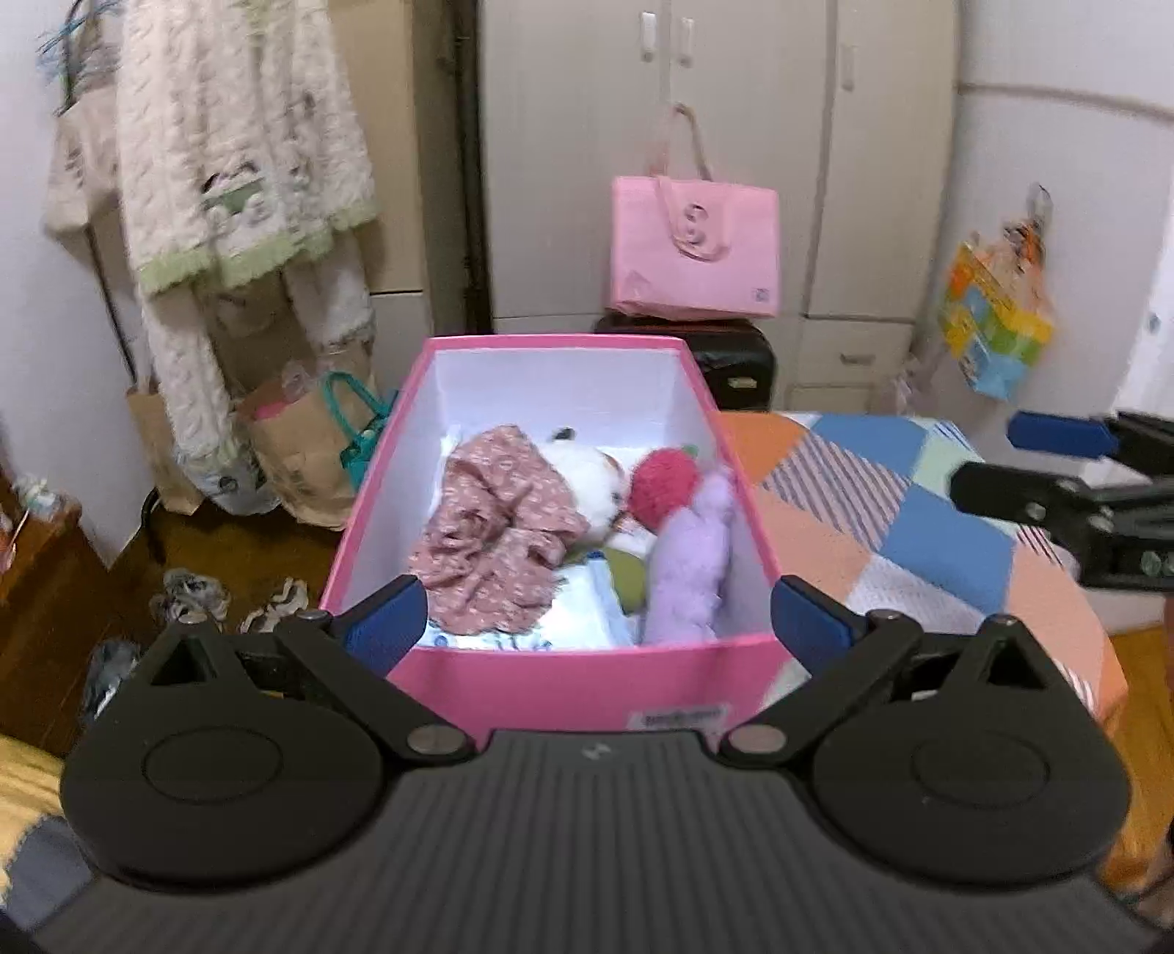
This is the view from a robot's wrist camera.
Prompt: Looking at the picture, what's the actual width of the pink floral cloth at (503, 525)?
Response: 7.2 centimetres

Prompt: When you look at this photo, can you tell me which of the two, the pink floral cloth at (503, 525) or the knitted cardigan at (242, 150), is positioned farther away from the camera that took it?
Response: the knitted cardigan

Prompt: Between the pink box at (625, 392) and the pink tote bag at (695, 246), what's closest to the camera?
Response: the pink box

